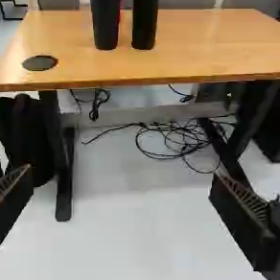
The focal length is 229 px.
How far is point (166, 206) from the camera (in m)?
1.043
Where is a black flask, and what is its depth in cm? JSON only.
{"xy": [146, 3], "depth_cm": 61.5}
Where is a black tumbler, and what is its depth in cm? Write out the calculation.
Location: (105, 18)
Edge pixels: (92, 16), (119, 16)
Apparent size = 119 - 92 = 27 px
True size ≈ 7.4 cm
Distance from the camera = focal length * true size / apparent size = 229 * 7.4 / 27 = 62.8 cm
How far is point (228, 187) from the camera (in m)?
0.156
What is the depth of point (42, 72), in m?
0.583
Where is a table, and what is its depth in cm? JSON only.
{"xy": [208, 38], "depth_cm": 78.8}
